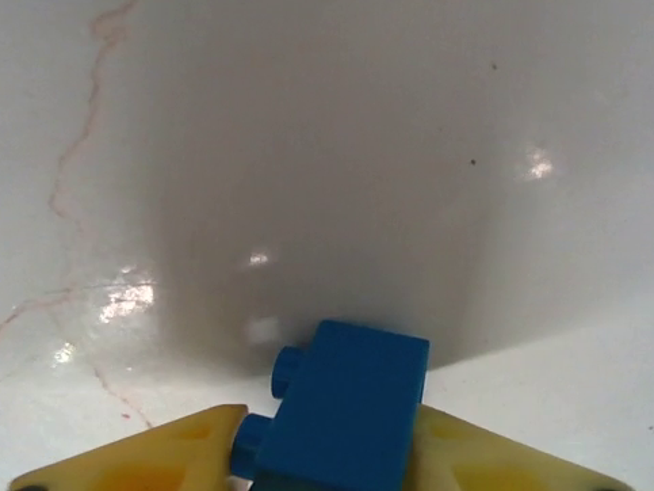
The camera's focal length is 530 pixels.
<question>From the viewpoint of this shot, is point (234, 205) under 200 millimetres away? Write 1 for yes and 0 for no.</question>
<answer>1</answer>
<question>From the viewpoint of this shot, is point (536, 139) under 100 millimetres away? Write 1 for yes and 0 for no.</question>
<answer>1</answer>
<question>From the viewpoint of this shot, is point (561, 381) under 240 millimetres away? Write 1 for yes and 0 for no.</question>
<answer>1</answer>
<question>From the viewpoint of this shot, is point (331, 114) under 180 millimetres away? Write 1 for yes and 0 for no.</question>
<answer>1</answer>
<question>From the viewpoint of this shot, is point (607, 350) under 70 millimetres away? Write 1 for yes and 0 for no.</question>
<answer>0</answer>
